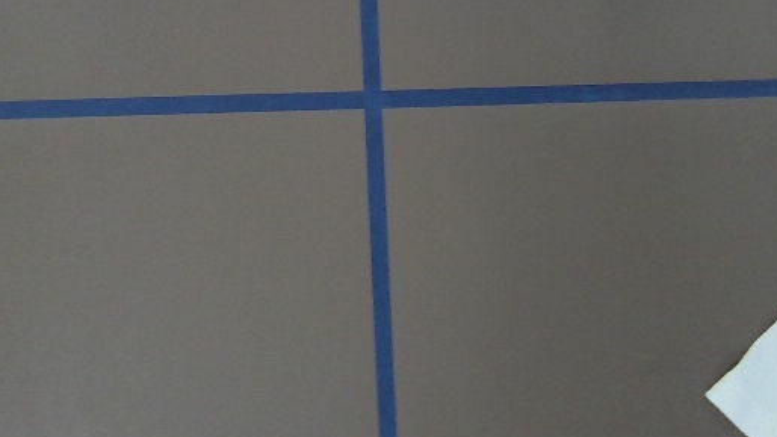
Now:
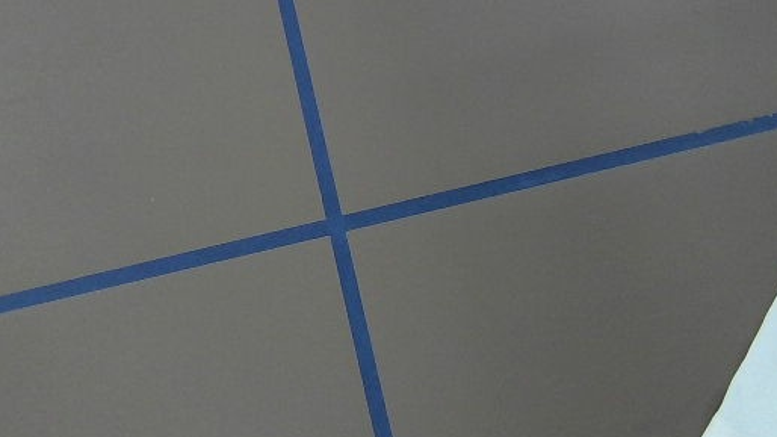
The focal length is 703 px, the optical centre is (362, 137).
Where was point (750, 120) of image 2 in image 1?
out of view
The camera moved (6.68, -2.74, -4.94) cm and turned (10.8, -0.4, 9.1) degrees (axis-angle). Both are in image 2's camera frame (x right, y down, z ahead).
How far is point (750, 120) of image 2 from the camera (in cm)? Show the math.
Match in image 1: out of view, so can't triangulate
Depth by eye ≈ 43.9 cm
